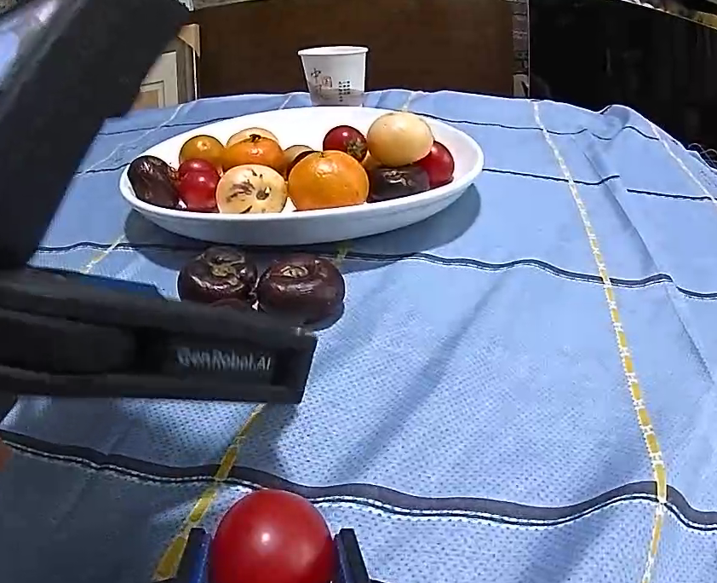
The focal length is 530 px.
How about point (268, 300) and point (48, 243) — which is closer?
point (268, 300)

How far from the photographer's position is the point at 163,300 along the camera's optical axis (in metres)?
0.10

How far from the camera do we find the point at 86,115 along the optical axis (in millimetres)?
93

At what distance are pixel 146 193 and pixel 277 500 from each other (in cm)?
26.5

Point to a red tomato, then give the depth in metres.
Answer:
[272,557], 0.098 metres

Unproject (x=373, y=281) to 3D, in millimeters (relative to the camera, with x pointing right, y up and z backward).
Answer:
(8, 5, -277)

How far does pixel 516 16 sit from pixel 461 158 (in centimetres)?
108.2

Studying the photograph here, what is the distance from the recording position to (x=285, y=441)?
0.606ft

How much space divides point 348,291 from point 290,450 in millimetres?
108

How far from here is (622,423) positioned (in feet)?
0.62

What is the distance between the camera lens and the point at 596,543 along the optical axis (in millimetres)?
135

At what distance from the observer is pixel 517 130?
543 millimetres

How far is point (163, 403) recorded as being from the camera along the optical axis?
0.20 metres

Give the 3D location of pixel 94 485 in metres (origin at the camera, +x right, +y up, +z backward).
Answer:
(-0.097, -0.069, -0.165)

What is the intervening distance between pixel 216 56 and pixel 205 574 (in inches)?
57.38

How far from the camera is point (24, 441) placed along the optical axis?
183 mm

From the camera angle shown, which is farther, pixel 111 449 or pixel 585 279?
pixel 585 279

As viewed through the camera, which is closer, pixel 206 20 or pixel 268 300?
pixel 268 300
